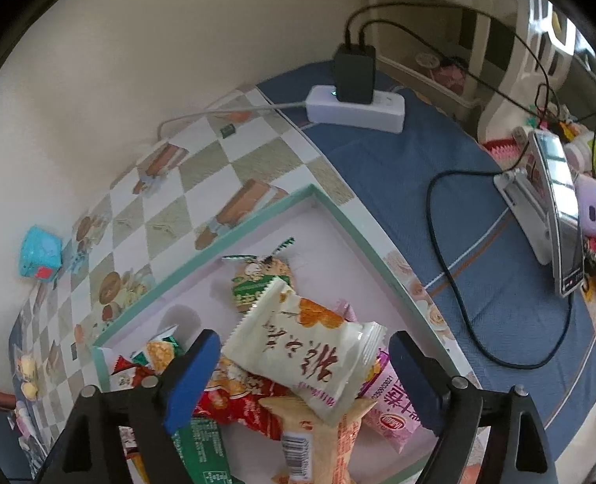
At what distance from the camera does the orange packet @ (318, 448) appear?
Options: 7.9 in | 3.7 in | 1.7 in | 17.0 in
3.7 in
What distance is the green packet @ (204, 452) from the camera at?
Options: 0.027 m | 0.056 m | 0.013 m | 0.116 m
0.116 m
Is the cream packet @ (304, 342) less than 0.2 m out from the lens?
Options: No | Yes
Yes
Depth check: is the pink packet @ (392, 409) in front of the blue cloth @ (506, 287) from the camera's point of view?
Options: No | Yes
Yes
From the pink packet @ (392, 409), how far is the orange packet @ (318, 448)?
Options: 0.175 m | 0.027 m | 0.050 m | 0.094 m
0.050 m
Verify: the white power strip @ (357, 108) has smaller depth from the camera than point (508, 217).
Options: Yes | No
No
